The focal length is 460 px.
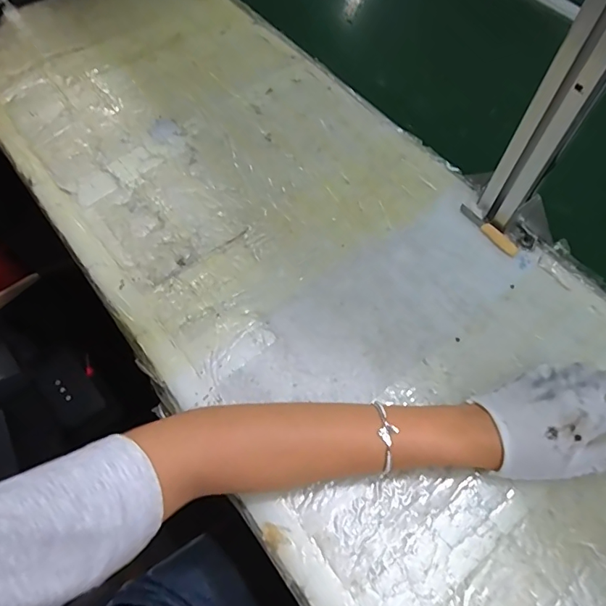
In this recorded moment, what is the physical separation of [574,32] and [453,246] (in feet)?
0.718

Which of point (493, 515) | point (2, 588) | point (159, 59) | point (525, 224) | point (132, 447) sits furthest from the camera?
point (159, 59)

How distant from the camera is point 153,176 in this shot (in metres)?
0.562

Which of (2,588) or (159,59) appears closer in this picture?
(2,588)

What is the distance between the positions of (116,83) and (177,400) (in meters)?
0.474

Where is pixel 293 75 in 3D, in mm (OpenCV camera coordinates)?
(-13, -321, 651)

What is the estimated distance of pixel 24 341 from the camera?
32.10 inches

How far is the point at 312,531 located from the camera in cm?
37.5

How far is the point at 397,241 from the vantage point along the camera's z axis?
52.0 cm

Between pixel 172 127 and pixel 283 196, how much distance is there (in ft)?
0.610

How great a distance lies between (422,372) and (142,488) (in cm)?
26.7

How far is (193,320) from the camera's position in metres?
0.463

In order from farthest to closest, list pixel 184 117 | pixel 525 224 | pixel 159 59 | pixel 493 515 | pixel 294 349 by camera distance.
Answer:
pixel 159 59
pixel 184 117
pixel 525 224
pixel 294 349
pixel 493 515

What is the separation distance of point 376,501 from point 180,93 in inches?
22.33

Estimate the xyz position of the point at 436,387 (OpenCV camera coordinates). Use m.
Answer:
(0.126, 0.080, 0.437)

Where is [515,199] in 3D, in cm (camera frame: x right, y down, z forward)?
(22.1, -10.7, 48.0)

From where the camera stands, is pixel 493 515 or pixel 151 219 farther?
pixel 151 219

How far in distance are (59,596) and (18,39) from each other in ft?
2.562

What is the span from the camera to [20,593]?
0.239 meters

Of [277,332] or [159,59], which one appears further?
[159,59]

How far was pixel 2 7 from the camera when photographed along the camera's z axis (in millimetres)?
731

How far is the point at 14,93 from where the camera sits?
0.629 m

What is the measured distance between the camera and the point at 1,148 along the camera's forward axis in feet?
1.978
